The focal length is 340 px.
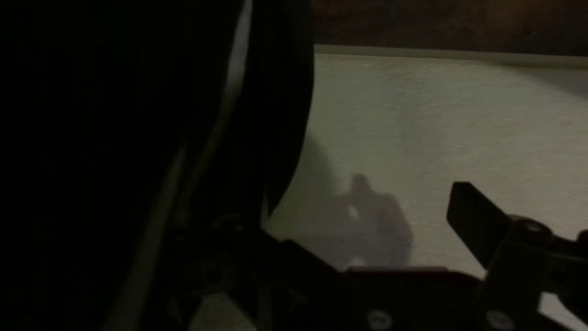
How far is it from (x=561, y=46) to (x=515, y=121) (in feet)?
0.295

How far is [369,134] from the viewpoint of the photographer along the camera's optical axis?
35.2 cm

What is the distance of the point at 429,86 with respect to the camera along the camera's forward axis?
36.2 cm

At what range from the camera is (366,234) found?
0.324 m

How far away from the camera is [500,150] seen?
1.118 feet

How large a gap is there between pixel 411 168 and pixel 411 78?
0.330 feet

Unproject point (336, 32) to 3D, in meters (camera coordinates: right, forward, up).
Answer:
(0.043, 0.359, 0.143)

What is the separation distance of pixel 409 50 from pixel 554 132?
0.552ft

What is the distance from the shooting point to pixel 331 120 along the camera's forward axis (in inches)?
14.21

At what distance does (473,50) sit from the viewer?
14.12 inches

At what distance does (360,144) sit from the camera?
0.350 metres

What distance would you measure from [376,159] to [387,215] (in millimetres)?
58

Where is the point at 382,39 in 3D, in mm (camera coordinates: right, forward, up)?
(92, 360, 136)

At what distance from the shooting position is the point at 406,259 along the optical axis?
0.315 m

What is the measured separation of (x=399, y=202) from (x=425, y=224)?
31mm

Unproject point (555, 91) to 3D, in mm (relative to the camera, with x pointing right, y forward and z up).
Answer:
(272, 354, 79)

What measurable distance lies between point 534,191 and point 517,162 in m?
0.032

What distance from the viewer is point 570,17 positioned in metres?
0.326
